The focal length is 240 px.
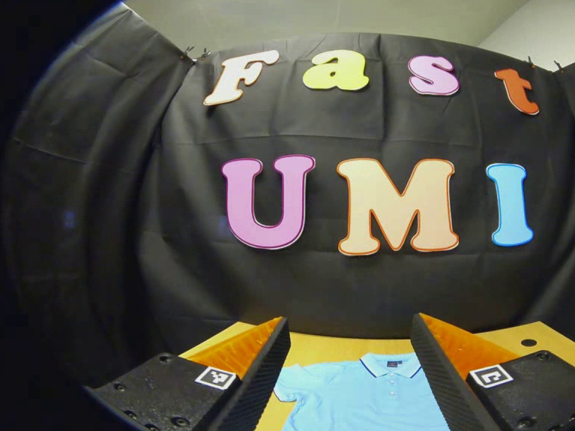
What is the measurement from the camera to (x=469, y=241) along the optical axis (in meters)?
0.505

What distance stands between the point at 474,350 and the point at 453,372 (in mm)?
25

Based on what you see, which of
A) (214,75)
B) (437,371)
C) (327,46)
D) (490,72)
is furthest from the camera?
(214,75)

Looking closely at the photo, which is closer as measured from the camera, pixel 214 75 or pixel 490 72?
pixel 490 72

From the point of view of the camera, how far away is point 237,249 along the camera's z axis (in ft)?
2.426

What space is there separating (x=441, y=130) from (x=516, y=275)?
0.564m

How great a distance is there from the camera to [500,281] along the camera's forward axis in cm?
45.2

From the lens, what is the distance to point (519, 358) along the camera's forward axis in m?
0.043

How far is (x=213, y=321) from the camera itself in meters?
0.764

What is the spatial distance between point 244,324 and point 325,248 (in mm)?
428

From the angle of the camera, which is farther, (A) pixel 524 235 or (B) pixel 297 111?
(B) pixel 297 111

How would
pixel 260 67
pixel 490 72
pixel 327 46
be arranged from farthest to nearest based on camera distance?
pixel 260 67
pixel 327 46
pixel 490 72

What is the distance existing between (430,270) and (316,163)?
474mm

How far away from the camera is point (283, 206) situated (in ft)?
2.264

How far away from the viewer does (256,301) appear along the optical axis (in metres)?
0.727

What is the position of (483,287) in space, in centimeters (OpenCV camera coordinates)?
(53.3, 23.9, 47.5)

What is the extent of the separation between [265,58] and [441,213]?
3.183 ft

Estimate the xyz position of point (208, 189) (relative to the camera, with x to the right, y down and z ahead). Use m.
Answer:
(-0.280, -0.100, 0.798)

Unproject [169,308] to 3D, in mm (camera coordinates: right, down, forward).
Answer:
(-486, 393, 792)

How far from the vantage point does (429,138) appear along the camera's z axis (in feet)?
1.899

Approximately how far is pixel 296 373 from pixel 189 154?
0.870 metres

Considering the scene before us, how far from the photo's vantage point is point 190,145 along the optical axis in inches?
33.51

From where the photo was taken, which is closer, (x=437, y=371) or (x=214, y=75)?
(x=437, y=371)
